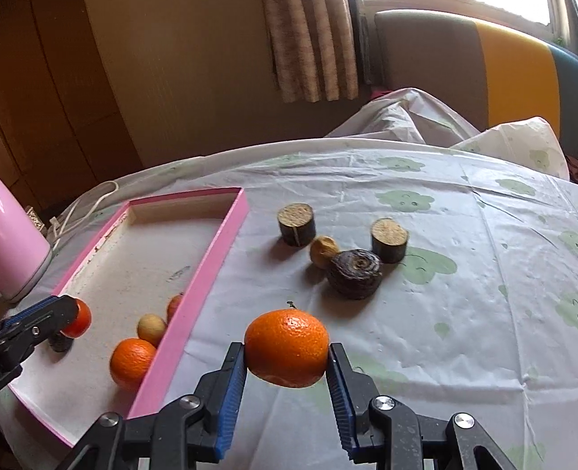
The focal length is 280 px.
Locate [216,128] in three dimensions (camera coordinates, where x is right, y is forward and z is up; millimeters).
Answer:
(-376, 1352, 575)

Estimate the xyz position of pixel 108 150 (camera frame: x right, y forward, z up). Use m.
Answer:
(-1.052, 1.328, 0.547)

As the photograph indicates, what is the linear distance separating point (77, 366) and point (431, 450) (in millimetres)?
273

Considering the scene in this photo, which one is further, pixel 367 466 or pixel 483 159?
pixel 483 159

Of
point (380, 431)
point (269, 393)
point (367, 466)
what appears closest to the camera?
point (380, 431)

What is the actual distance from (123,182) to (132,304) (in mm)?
413

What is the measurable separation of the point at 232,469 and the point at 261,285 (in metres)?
0.147

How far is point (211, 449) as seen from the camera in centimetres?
5.6

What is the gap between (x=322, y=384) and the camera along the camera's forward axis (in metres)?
0.151

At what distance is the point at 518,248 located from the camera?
0.208 m

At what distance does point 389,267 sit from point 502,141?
0.495 metres

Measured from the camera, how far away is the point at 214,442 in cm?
5.8

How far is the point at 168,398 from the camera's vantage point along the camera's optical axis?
15.3 centimetres

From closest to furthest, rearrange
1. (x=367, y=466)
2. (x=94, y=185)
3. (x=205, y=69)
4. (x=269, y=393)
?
1. (x=367, y=466)
2. (x=269, y=393)
3. (x=205, y=69)
4. (x=94, y=185)

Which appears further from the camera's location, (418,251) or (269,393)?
(418,251)

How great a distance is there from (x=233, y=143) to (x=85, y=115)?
893 mm

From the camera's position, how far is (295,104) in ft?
3.800

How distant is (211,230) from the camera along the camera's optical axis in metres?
0.302

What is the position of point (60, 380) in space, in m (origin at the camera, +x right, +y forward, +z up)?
(-0.217, 0.162, -0.125)

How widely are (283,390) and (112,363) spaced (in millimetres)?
117

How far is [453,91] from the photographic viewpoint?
748mm

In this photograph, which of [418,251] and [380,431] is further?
[418,251]

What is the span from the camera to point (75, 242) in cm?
37.6
